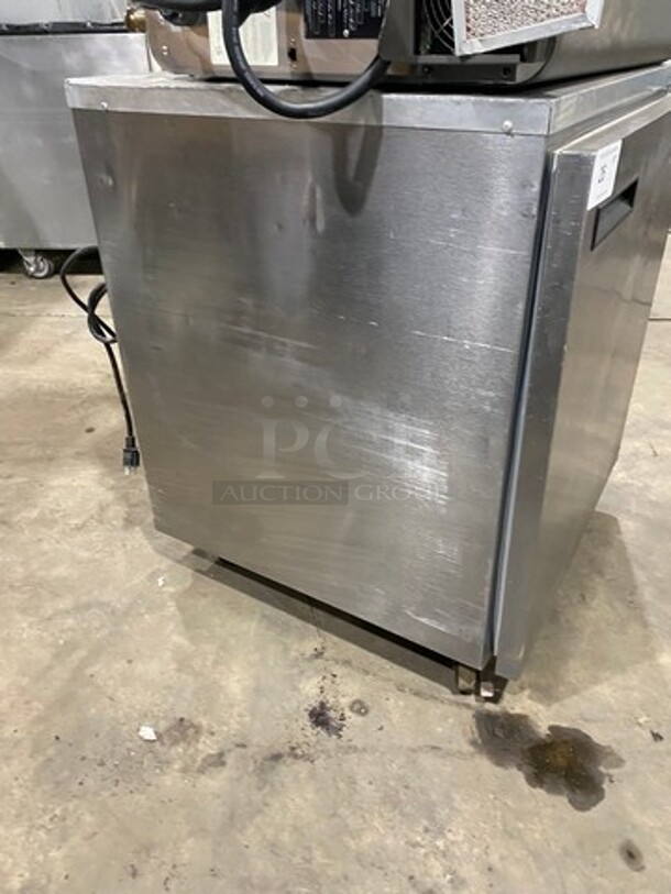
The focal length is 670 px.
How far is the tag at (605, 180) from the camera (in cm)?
65.9
